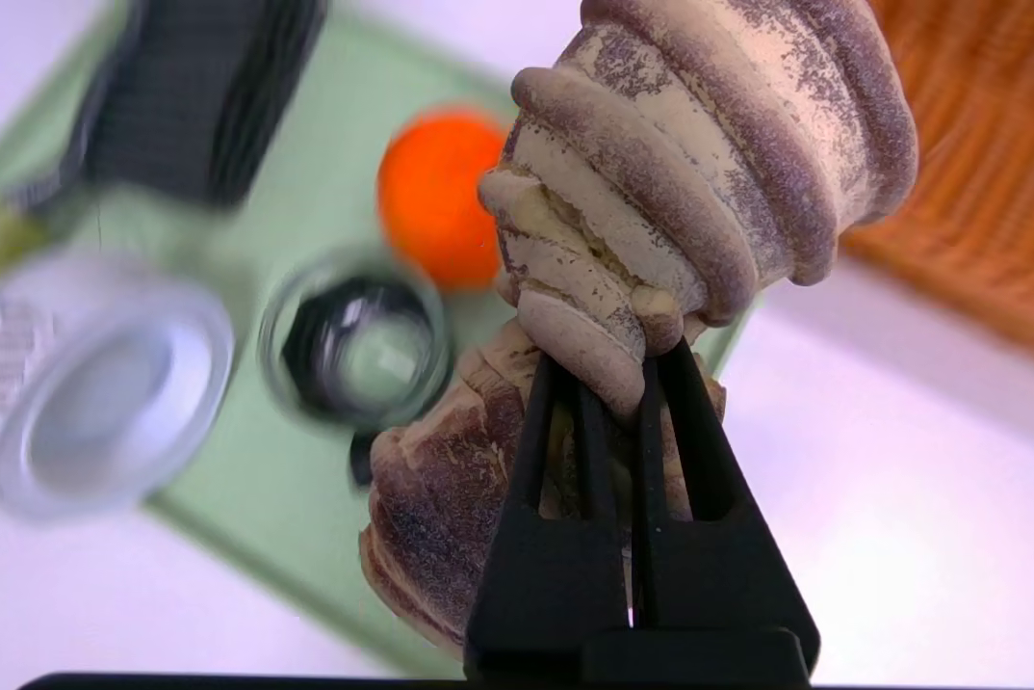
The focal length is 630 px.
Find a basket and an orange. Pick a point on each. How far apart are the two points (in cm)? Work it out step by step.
Basket: pixel (1022, 237), depth: about 30.4 cm
Orange: pixel (445, 147), depth: about 25.1 cm
Offset in the image plane: about 27.6 cm
Depth offset = 30.4 - 25.1 = 5.3 cm
Total distance = sqrt(offset in the image plane^2 + depth offset^2) = sqrt(27.6^2 + 5.3^2) = 28.1 cm
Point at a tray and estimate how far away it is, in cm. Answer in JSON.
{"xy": [261, 499], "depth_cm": 28.9}
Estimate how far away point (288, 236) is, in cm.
31.8
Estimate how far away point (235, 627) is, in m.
0.278
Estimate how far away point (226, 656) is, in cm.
27.5
